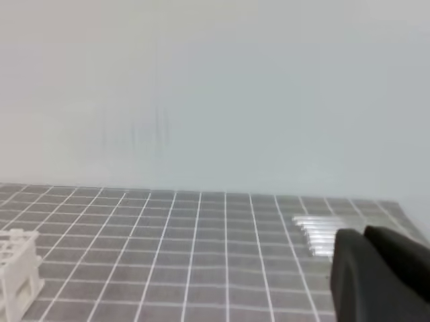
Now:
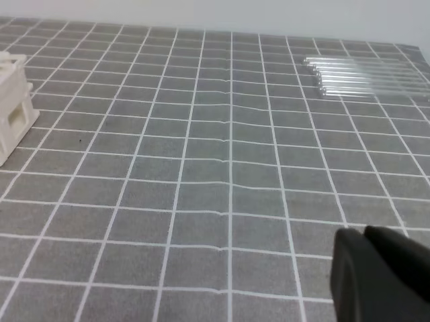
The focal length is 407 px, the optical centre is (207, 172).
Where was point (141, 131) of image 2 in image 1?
[140, 299]
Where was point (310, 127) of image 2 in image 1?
[304, 290]
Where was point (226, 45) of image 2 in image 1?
[221, 206]
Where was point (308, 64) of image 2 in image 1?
[296, 223]
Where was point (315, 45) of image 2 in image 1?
[302, 204]
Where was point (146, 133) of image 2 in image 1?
[145, 300]
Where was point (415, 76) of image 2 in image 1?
[398, 233]
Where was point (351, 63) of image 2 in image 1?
[337, 221]
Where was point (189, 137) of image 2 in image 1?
[187, 304]
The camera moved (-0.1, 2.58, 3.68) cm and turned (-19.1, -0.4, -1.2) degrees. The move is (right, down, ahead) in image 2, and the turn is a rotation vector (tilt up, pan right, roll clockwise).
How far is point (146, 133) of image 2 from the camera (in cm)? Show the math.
Same point in image 1: (145, 300)
Lens distortion: small
Corrected for the turn = (145, 300) rotated by (19.1, 0.4, 1.2) degrees = (150, 159)
Disparity in y = 159 - 133 = 26 px
Pixels from centre = 159 - 172 = -13 px
Depth = (focal length × move down - pixels from centre × move ahead) / disparity = (407 × 2.58 - (-13) × 3.68) / 26 = (1050.06 - (-47.84)) / 26 = 1097.9 / 26 = 42.2 cm
